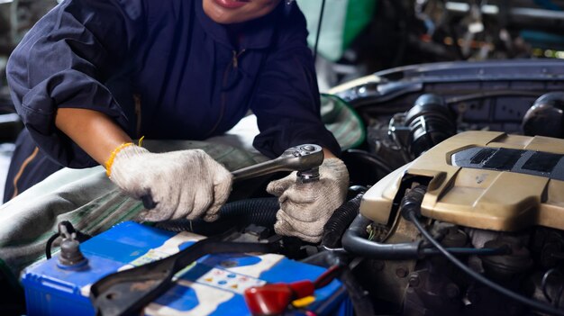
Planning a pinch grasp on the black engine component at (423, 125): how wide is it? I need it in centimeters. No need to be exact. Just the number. 11
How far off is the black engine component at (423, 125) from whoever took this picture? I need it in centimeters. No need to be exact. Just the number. 167
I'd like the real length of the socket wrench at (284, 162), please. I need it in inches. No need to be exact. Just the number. 10
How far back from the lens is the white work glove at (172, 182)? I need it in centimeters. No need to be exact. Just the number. 126
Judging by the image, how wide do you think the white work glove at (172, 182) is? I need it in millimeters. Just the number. 96
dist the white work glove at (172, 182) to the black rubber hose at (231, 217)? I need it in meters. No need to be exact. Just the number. 0.16
